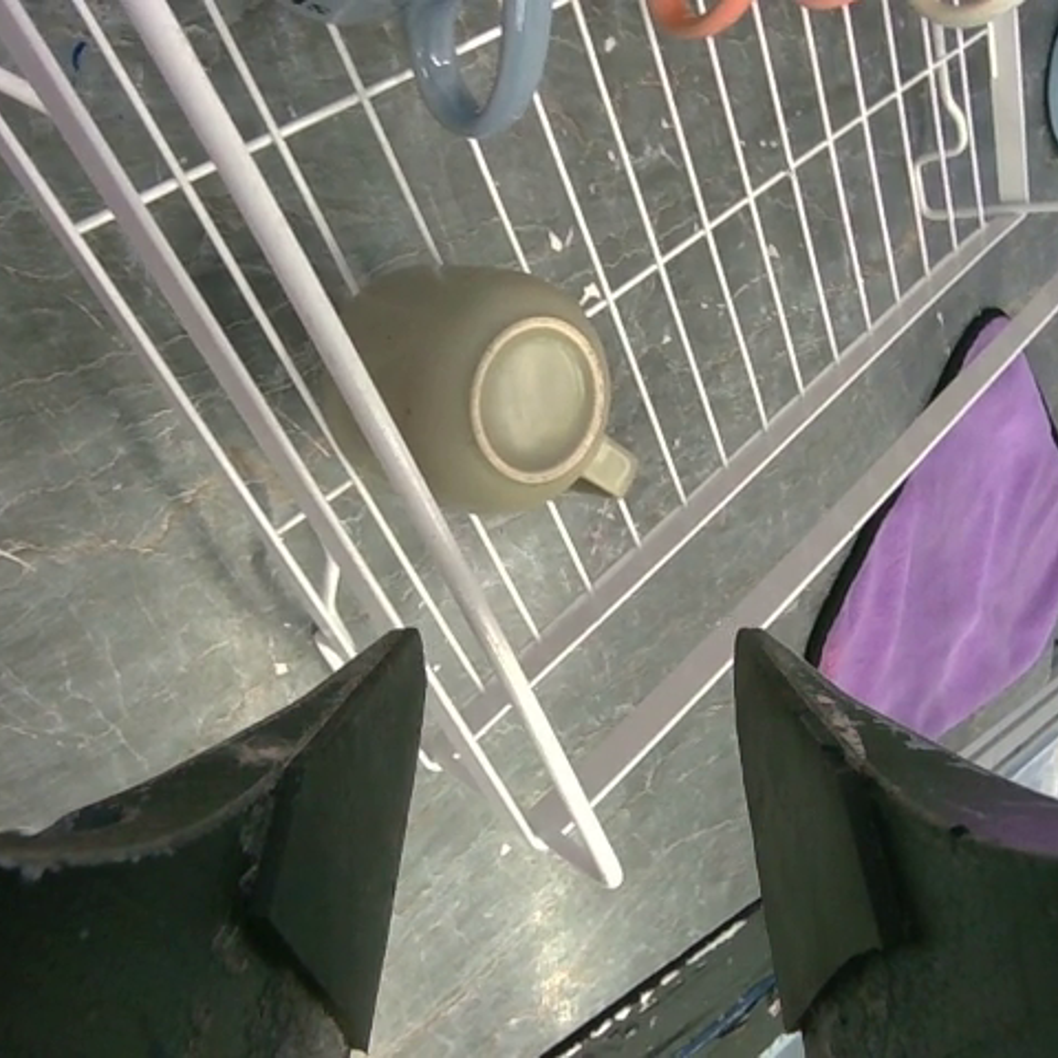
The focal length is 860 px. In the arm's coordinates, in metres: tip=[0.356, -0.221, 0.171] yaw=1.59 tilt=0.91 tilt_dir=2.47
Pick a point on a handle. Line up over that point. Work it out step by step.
Handle: at (470, 122)
Spot straight below the gripper: (256, 505)
Gap right in the picture ≈ 0.030 m
Gap up in the picture ≈ 0.100 m
Picture right, in the arm's axes = (cos(yaw), sin(yaw)) = (cos(1.59), sin(1.59)) = (-0.019, 1.000)
Picture up, in the arm's axes = (-sin(yaw), cos(yaw)) = (-1.000, -0.019)
Move = gap right × picture right + gap up × picture up = 0.030 × (-0.019, 1.000) + 0.100 × (-1.000, -0.019) = (-0.101, 0.028) m
Goal = tip + move = (0.356, -0.221) + (-0.101, 0.028) = (0.255, -0.193) m
Distance to move = √((-0.101)² + 0.028²) = 0.105 m
Lined up before moving (within 0.02 m)? 0.105 ≥ 0.02, so no
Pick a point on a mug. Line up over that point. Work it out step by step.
Mug: at (483, 362)
Spot straight below the gripper: (256, 505)
Gap right in the picture ≈ 0.020 m
Gap up in the picture ≈ 0.045 m
Picture right, in the arm's axes = (cos(yaw), sin(yaw)) = (cos(1.59), sin(1.59)) = (-0.019, 1.000)
Picture up, in the arm's axes = (-sin(yaw), cos(yaw)) = (-1.000, -0.019)
Move = gap right × picture right + gap up × picture up = 0.020 × (-0.019, 1.000) + 0.045 × (-1.000, -0.019) = (-0.045, 0.019) m
Goal = tip + move = (0.356, -0.221) + (-0.045, 0.019) = (0.311, -0.202) m
Distance to move = √((-0.045)² + 0.019²) = 0.049 m
Lined up before moving (within 0.02 m)? 0.049 ≥ 0.02, so no
